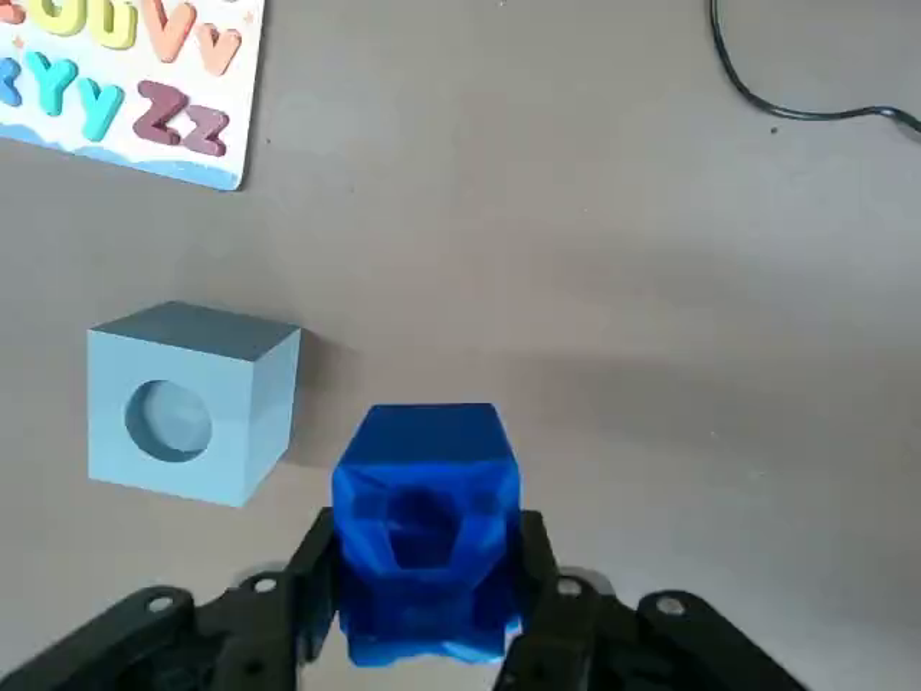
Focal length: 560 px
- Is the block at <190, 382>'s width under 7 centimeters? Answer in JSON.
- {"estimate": false}
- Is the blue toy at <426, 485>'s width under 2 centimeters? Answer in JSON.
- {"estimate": false}
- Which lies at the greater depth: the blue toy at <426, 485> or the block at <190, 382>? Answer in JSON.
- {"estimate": "block"}
